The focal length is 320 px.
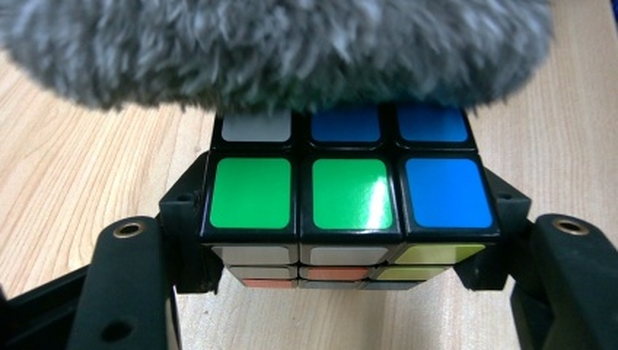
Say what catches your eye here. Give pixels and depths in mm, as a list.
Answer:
- multicoloured plastic puzzle cube [349, 193]: 70 mm

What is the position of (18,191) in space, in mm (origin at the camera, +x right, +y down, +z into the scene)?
(-182, 11, 197)

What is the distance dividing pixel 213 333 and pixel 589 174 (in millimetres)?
198

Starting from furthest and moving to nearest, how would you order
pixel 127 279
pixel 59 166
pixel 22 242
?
pixel 59 166 → pixel 22 242 → pixel 127 279

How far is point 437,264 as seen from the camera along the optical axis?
0.080 meters

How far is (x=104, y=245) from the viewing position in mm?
66

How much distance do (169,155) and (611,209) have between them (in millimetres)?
233

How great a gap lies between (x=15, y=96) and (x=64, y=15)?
24.6 centimetres

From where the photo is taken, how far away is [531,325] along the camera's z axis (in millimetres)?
63

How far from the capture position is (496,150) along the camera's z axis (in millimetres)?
167

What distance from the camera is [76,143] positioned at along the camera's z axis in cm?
20.7

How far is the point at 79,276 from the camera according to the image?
0.068 m

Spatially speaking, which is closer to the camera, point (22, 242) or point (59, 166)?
point (22, 242)

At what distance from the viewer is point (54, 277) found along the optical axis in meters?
0.169

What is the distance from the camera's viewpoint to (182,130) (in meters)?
0.200

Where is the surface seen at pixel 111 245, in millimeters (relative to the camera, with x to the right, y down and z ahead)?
(-41, 15, 66)

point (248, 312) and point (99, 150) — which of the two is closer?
point (248, 312)
